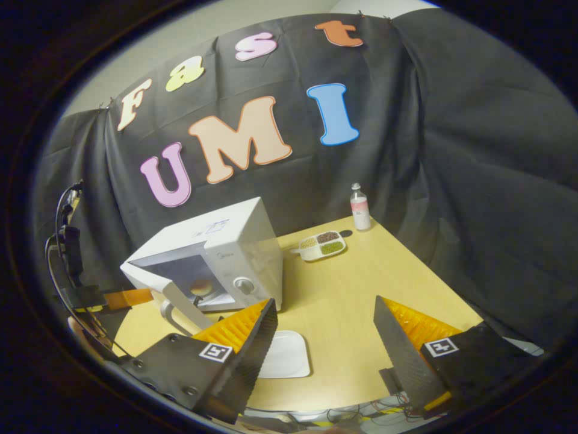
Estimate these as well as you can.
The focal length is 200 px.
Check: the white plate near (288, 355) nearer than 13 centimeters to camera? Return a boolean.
False
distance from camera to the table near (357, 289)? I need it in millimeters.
423 millimeters.
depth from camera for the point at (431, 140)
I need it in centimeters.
The point at (431, 140) sits about 60.4 centimeters away.
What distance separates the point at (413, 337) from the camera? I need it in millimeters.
I'd say 67 millimeters.
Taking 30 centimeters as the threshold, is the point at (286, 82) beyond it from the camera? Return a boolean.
True
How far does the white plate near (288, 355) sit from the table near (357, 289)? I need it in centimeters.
Estimated: 25.0 centimeters.
